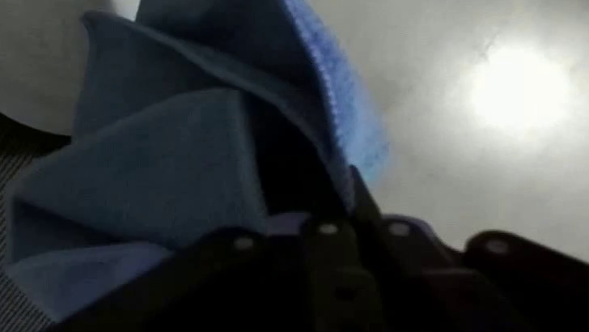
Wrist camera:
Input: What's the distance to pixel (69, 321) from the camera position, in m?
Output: Around 0.093 metres
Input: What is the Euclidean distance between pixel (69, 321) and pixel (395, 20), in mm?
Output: Around 267 millimetres
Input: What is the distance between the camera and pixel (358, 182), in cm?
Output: Around 15.6 centimetres
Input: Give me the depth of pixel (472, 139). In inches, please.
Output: Around 14.2 inches
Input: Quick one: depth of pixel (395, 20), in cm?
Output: Around 32.3 centimetres
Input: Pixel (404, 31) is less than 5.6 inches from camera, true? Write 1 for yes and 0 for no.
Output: 0
